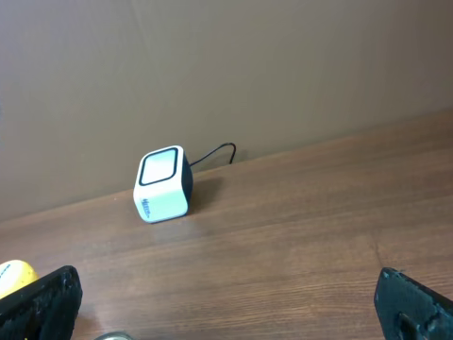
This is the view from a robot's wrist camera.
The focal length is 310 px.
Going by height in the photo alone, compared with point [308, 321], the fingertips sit higher.
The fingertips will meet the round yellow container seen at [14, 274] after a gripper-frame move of 240 mm left, 177 mm down and 186 mm forward.
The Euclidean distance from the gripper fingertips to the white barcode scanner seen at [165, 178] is 433 mm.
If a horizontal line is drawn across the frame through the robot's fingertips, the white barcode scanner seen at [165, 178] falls above it.
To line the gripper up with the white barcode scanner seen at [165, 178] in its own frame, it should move 108 mm left and 156 mm down.
